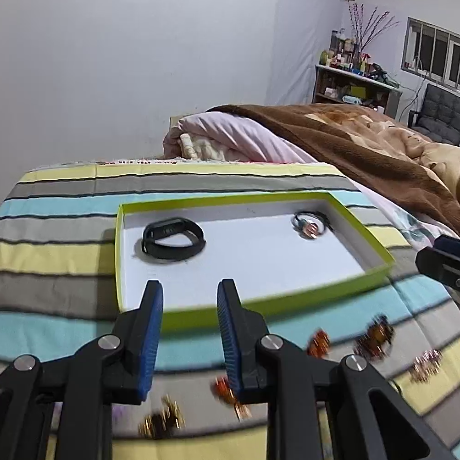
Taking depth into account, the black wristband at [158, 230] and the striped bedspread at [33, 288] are fourteen centimetres apart.
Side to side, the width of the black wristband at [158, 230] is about seven centimetres.
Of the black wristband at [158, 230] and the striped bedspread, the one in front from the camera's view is the striped bedspread.
